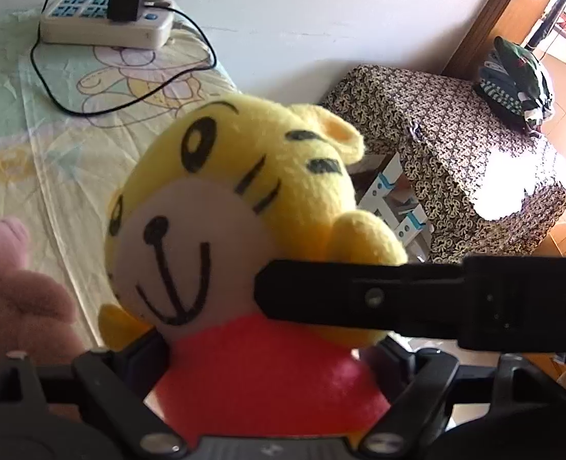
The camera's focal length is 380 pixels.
Question: camera to the yellow tiger plush seen at (x=241, y=225) distance pls
(in centimetres) Answer in JSON.
Answer: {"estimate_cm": 10.4}

Question: Can you tell how far point (x=320, y=415) is from the camera? (in centimetres) Answer in JSON.
Answer: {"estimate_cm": 9.9}

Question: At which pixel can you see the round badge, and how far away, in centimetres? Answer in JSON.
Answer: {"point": null, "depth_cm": null}

